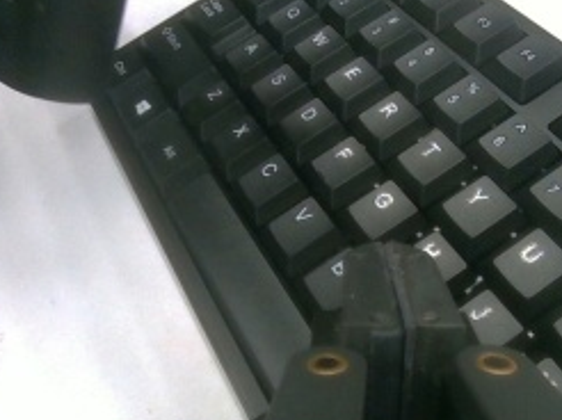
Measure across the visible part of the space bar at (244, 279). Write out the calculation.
True size ≈ 1.6 cm
Opposite edges: (214, 296), (268, 266)
Apparent size = √((268 − 214)² + (296 − 266)²) = 62 px
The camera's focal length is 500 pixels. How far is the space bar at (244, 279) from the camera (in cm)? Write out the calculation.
Distance from the camera = focal length × true size ÷ apparent size = 500 × 1.6 ÷ 62 = 12.9 cm
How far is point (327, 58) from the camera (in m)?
0.15
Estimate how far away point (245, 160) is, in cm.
14.4
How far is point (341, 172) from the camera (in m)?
0.13
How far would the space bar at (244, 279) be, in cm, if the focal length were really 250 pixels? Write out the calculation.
Distance from the camera = focal length × true size ÷ apparent size = 250 × 1.6 ÷ 62 = 6.5 cm
